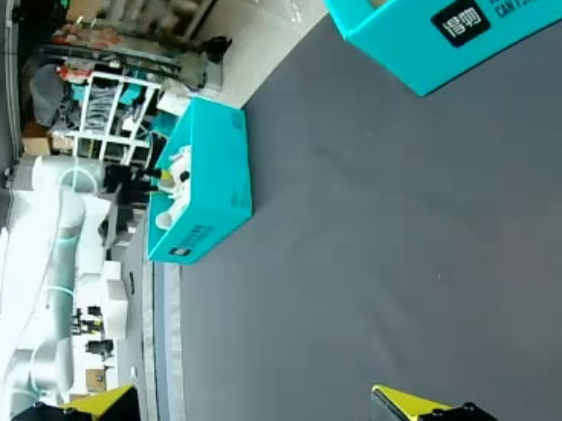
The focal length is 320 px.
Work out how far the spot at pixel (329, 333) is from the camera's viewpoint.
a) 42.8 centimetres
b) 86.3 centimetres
a
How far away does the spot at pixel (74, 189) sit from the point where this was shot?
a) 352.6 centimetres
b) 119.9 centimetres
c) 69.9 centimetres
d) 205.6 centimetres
c
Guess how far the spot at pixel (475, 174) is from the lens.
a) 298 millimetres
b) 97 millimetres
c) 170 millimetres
a
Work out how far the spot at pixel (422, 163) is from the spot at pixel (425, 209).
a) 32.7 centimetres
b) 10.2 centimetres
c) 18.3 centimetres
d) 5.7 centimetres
d
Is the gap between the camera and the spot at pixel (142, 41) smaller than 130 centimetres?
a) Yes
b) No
b
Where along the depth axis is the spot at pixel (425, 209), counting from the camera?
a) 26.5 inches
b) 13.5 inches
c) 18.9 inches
b
